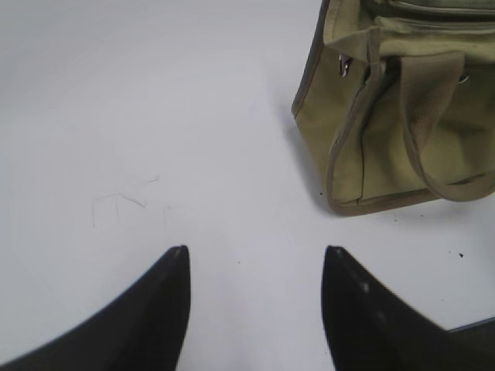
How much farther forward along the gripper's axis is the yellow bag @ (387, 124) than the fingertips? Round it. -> About 9 in.
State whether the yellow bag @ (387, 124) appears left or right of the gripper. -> Right.
